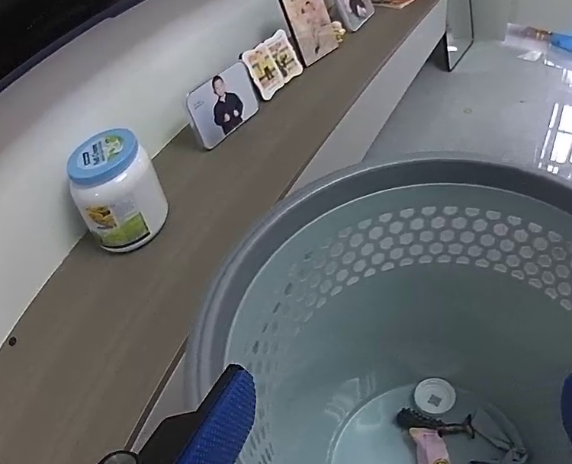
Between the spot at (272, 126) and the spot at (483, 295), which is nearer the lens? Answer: When the spot at (483, 295) and the spot at (272, 126) are compared by distance to the camera, the closer is the spot at (483, 295).
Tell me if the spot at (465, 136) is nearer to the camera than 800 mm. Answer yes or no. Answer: No
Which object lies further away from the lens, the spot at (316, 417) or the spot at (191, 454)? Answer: When the spot at (316, 417) and the spot at (191, 454) are compared by camera distance, the farther is the spot at (316, 417).
